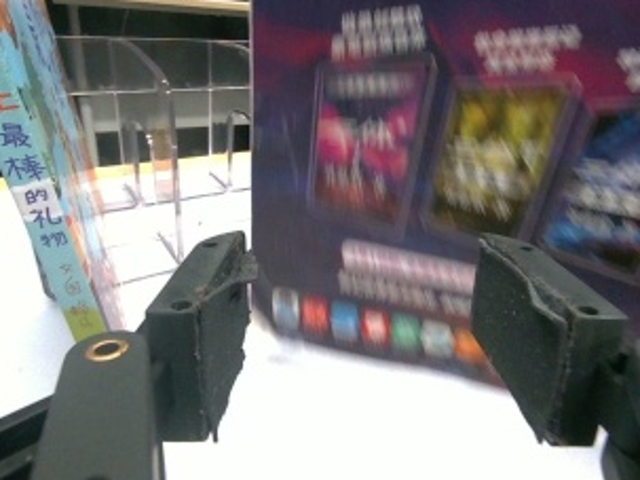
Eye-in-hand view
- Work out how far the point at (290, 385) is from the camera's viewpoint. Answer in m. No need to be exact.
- 0.23m.
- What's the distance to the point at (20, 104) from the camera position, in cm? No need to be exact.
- 11cm.
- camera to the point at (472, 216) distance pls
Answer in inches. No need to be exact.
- 7in.
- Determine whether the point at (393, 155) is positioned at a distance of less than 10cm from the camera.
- No.
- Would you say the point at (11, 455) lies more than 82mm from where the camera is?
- No.
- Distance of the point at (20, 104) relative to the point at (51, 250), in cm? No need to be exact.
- 4cm.
